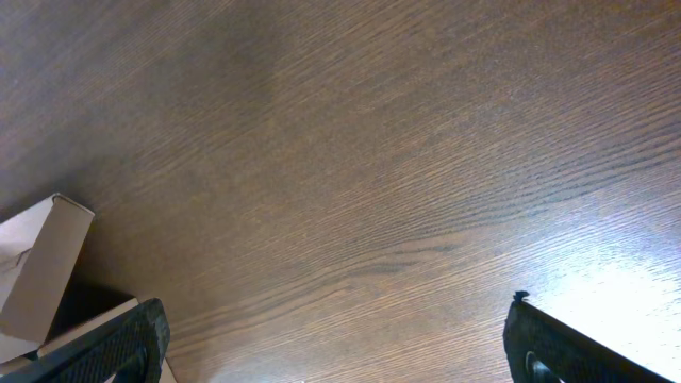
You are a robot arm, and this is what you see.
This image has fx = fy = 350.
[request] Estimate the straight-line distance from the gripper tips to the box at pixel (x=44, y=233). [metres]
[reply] 0.340 metres
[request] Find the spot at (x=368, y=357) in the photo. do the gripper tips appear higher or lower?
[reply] higher
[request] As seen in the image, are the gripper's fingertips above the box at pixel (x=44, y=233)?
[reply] no
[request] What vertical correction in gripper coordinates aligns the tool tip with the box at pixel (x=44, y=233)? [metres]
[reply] down 0.093 metres
